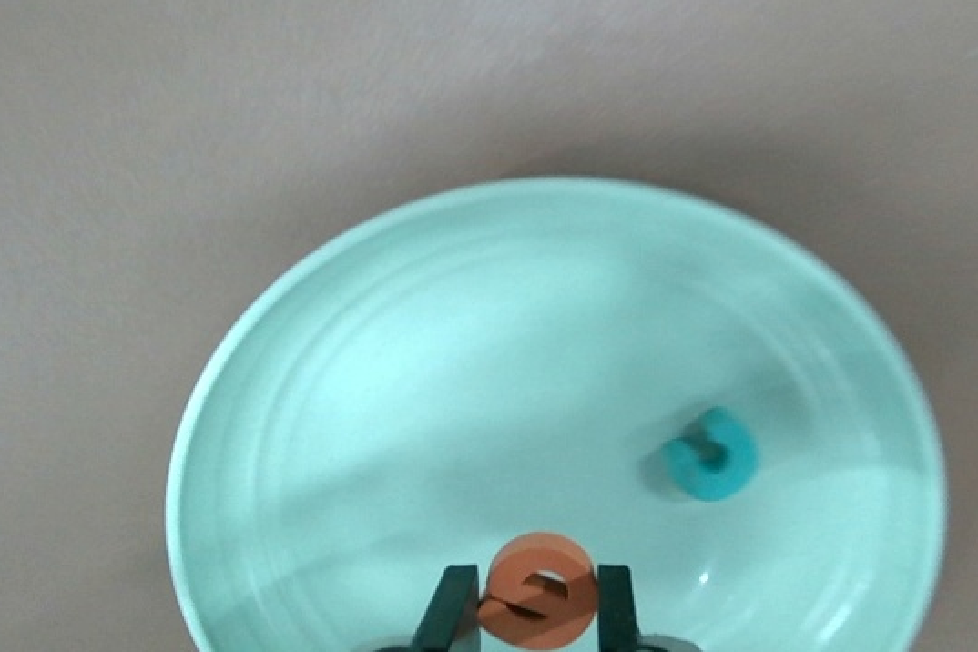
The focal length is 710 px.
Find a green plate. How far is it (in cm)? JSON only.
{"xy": [356, 370], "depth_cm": 17.7}
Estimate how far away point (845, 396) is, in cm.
17.8
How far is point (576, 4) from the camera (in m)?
0.16
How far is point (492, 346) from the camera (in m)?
0.18
